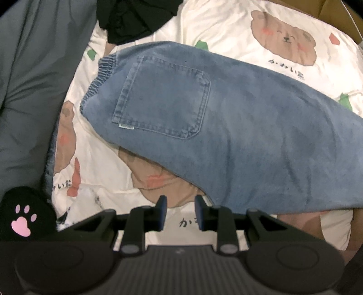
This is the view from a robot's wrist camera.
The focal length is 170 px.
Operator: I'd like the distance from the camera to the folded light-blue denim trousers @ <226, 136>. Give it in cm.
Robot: Looks like 28.1 cm.
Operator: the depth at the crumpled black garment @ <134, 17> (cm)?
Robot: Somewhere near 31.0 cm.
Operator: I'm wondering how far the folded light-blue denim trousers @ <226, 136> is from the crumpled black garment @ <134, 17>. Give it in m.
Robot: 0.379 m or so.
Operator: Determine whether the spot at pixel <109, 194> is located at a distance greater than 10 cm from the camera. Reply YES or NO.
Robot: YES
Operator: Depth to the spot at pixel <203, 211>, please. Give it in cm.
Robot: About 10.4 cm.
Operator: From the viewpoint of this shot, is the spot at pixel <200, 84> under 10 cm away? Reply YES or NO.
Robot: NO
